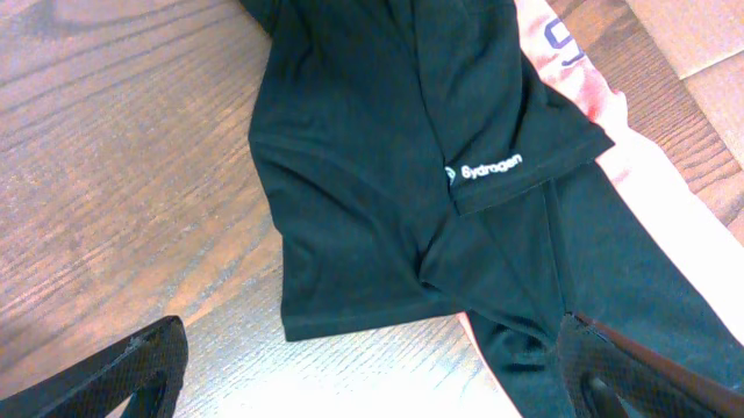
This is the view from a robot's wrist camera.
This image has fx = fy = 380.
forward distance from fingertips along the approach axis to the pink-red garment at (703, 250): 0.22 m
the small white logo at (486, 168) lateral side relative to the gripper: Right
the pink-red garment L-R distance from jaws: 0.30 m to the right
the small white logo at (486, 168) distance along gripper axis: 0.22 m
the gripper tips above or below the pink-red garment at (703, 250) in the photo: Below
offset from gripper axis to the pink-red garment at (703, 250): 0.30 m to the right, 0.10 m down
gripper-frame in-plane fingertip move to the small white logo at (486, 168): 0.09 m to the right, 0.03 m down
